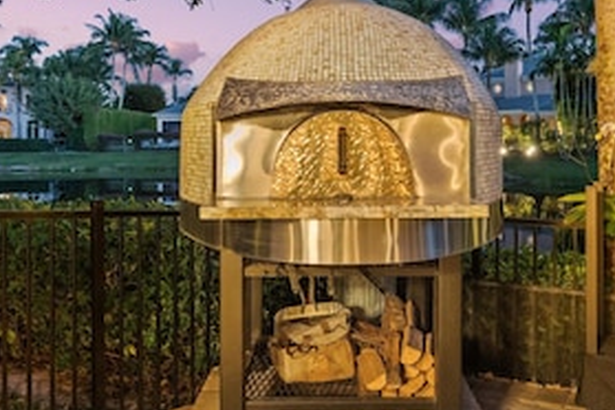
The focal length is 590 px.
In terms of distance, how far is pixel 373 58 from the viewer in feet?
8.76

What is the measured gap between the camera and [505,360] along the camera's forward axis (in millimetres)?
4205

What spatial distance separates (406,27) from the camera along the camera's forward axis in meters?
2.91

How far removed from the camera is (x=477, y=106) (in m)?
2.72

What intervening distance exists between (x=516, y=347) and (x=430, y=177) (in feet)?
6.42

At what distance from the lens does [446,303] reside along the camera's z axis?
2.91m

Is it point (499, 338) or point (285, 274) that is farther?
point (499, 338)

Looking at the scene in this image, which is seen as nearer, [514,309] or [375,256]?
[375,256]

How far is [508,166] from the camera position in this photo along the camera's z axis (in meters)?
32.9

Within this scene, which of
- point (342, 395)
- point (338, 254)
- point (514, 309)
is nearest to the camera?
point (338, 254)

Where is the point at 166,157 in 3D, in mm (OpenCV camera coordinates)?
(-9682, -3456, 40543)

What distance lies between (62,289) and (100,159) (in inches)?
1472

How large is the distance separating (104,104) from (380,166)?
54.6 m

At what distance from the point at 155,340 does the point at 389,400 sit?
2069 mm

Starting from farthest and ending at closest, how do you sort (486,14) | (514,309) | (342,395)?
(486,14) > (514,309) > (342,395)

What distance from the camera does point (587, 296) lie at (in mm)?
3563

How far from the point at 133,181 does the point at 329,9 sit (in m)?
30.1

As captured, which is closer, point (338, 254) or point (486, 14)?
point (338, 254)

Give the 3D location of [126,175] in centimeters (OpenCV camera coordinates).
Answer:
(-1036, -188, 3396)

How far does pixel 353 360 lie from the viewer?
3.30 metres

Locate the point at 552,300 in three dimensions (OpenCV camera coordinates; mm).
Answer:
(1620, 611, 3987)

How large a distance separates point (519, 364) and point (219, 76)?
2862 millimetres

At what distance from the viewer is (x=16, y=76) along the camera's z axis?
1981 inches
